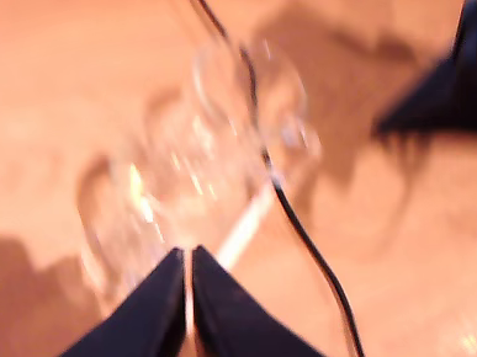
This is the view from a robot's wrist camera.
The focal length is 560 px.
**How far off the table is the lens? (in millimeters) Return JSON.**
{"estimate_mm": 326}

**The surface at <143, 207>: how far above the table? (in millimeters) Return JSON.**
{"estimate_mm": 0}

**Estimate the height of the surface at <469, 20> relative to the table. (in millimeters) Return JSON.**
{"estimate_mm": 175}

